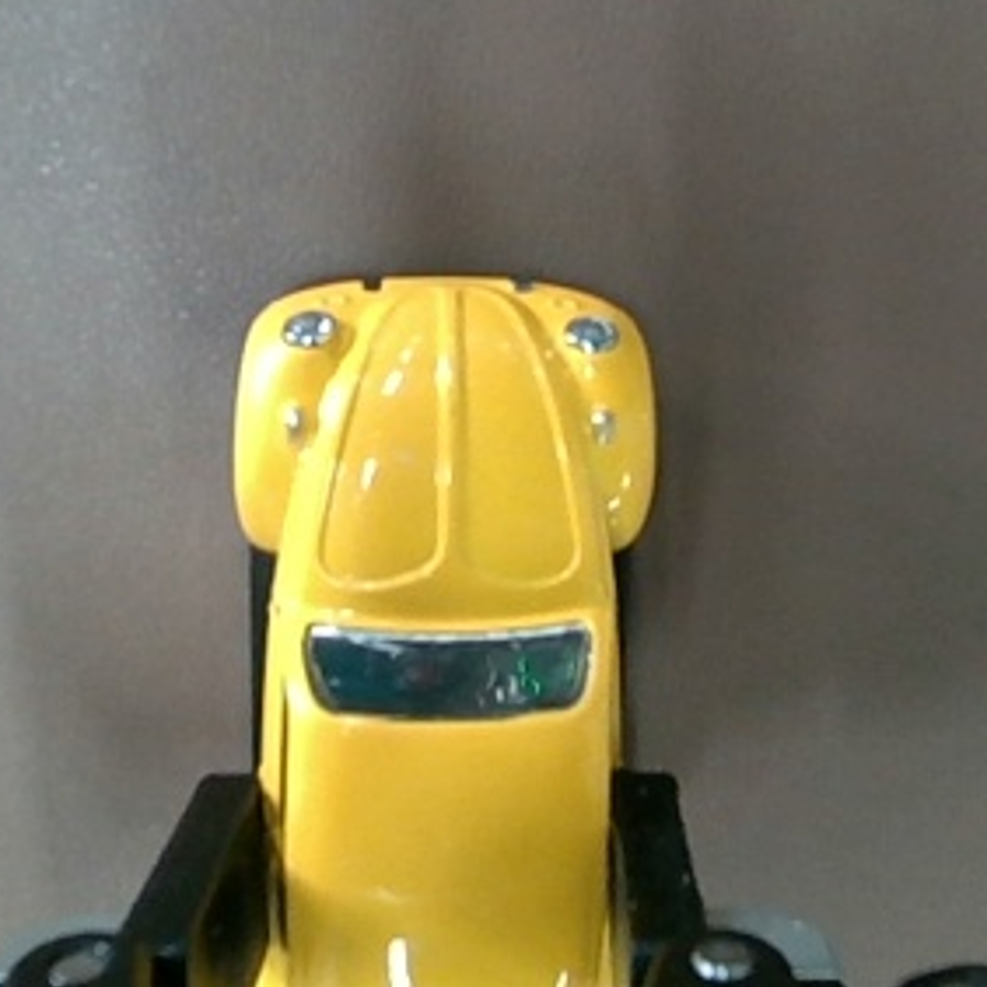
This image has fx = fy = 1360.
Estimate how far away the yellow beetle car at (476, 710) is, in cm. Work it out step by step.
Actual size ≈ 3.8 cm
Edges: (257, 710), (617, 710)
Apparent size = 617 − 257 = 360 px
Depth = focal length × actual size ÷ apparent size = 1360 × 3.8 ÷ 360 = 14.4 cm
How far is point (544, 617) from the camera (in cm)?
13.9
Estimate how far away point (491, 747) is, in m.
0.14
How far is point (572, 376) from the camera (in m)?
0.15
